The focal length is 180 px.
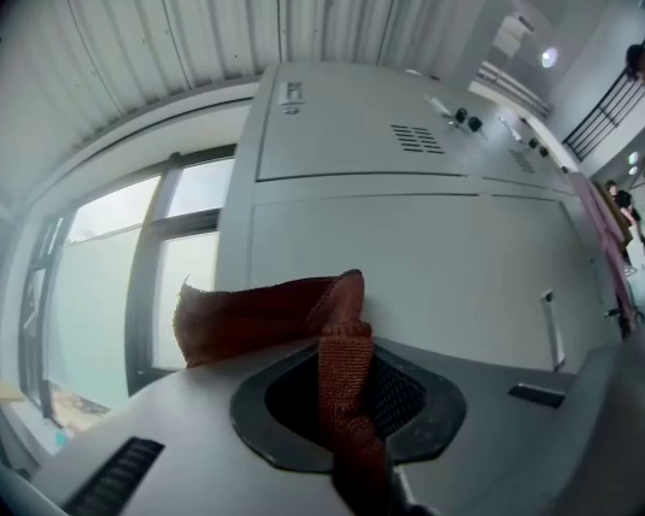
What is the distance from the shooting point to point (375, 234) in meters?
0.150

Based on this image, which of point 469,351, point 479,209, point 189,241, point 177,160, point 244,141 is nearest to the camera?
point 469,351

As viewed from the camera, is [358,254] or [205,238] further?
[205,238]

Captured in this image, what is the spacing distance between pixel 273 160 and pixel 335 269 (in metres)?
0.136

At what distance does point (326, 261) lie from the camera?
141mm

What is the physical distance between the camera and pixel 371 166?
179 millimetres

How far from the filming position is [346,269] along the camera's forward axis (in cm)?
13.8

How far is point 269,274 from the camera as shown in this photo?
0.136 metres

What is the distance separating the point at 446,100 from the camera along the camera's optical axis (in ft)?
0.920

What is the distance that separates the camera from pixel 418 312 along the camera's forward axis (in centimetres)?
12.8

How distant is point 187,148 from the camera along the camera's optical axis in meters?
1.123

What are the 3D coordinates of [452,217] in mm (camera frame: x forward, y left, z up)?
(160, -135, 42)

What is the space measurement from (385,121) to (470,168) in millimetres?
142

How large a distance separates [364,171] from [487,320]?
190mm

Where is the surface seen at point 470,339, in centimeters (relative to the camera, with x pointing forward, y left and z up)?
(11.9, -12.4, -7.1)

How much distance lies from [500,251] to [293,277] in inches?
8.66

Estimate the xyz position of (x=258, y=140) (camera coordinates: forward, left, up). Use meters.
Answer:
(0.192, 0.080, 0.141)

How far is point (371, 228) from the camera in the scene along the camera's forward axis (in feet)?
0.498

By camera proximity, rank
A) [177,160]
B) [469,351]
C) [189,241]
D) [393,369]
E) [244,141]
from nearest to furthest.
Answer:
[393,369] < [469,351] < [244,141] < [189,241] < [177,160]

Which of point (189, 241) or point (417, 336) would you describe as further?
point (189, 241)

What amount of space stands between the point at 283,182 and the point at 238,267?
0.090m

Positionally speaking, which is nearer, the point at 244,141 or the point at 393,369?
the point at 393,369

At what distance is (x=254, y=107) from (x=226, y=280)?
0.873 ft
